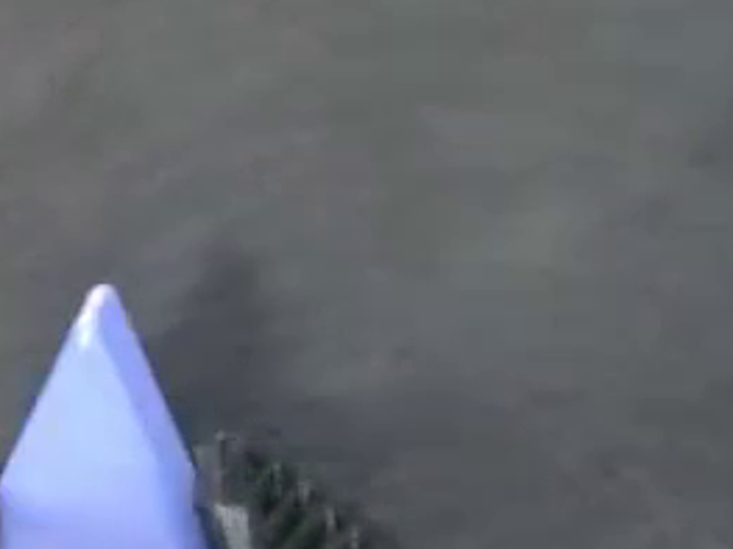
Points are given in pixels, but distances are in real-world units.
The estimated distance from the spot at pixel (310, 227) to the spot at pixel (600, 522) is 0.05 m.
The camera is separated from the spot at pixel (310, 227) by 0.12 m.
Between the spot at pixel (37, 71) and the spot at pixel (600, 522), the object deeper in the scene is the spot at pixel (600, 522).
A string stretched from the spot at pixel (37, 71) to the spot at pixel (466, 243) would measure 0.05 m.
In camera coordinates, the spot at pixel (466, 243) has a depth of 0.13 m.
